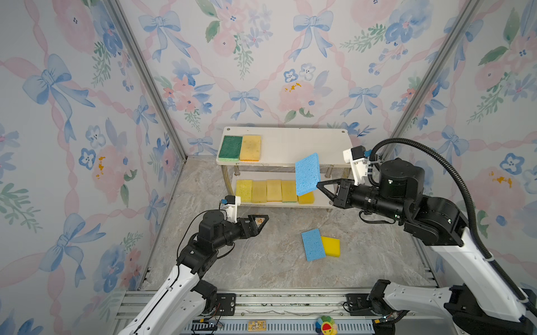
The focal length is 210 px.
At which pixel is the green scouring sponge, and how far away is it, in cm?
(230, 147), 74.9 cm
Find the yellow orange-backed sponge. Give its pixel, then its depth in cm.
(274, 191), 97.5 cm
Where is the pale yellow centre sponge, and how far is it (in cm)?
(259, 187), 99.1 cm
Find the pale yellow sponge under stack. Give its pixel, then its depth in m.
(250, 151), 0.740 m
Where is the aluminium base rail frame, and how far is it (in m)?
(313, 311), 0.757 m
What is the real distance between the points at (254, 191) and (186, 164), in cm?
48.8
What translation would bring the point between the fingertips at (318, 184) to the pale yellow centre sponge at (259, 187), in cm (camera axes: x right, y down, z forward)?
-18.5, 2.7, 43.2
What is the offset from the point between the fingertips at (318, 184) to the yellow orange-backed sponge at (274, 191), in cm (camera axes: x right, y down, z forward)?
-11.4, 4.6, 41.5
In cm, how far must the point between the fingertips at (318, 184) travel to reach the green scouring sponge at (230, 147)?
35.6
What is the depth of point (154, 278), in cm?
81.4
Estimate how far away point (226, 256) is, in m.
0.668
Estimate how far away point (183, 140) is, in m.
1.174
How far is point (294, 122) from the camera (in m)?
1.097
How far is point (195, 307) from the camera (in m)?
0.599
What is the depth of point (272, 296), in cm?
78.5
